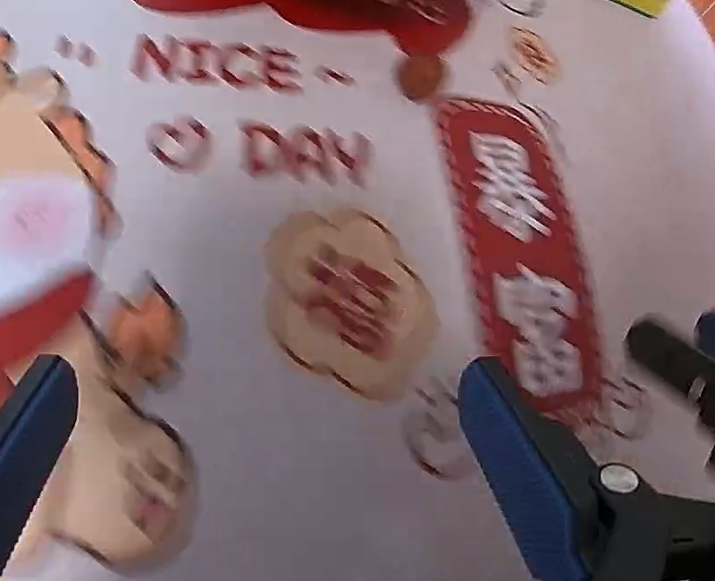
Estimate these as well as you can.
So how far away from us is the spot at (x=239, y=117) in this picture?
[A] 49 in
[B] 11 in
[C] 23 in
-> B
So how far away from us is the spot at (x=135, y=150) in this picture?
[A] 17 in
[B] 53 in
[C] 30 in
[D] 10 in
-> D
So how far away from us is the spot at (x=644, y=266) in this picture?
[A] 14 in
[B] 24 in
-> A
